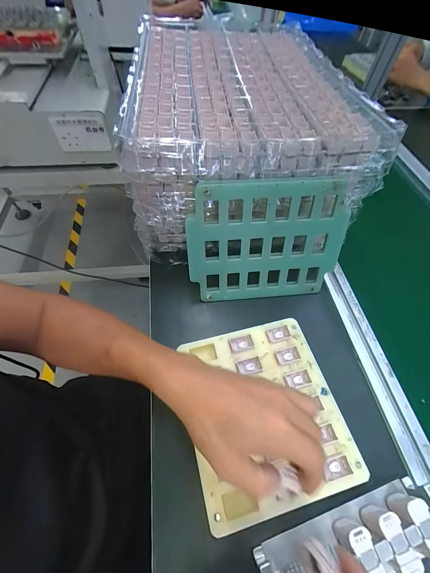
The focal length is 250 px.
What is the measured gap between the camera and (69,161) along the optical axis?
671mm

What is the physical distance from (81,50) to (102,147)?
1.085 feet

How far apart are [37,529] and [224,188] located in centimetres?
39.7

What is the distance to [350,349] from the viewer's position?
37.5 centimetres

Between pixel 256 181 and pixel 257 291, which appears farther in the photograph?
pixel 257 291

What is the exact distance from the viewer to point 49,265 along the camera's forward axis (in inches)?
34.23

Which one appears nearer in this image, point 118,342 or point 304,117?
point 118,342

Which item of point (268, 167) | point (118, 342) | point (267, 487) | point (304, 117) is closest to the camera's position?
point (267, 487)

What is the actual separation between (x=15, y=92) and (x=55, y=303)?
83.3 centimetres

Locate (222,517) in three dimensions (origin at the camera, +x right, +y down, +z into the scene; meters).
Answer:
(0.007, 0.232, 0.252)

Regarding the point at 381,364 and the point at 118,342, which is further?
the point at 381,364

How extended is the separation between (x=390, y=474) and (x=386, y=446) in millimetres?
27

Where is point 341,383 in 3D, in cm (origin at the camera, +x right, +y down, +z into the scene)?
(17.9, 13.8, 35.5)

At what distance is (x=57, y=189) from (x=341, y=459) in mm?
1703

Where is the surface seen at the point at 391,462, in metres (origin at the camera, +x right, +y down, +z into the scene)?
(0.205, 0.204, 0.291)

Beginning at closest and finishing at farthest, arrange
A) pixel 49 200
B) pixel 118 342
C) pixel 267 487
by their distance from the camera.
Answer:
pixel 267 487 < pixel 118 342 < pixel 49 200

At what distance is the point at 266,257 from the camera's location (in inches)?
14.77

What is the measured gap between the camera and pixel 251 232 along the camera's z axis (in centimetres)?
34.6

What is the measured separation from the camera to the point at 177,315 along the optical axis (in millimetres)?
492

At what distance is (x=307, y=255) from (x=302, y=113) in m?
0.200

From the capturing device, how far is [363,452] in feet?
1.001

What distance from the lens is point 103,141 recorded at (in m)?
0.645

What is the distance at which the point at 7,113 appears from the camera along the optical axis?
1.857 ft
